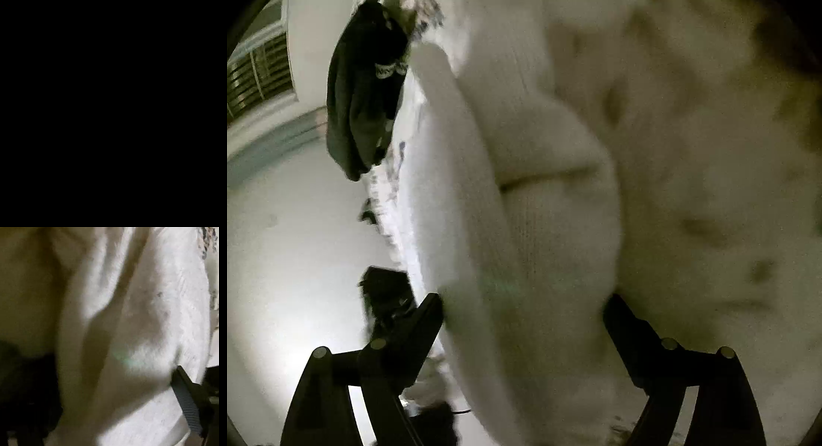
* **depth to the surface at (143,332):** 8.8 cm.
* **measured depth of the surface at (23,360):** 7.2 cm.
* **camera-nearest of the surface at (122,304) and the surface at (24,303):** The surface at (24,303).
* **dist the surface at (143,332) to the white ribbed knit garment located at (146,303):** 1.7 cm.
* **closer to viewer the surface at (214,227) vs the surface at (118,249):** The surface at (118,249).
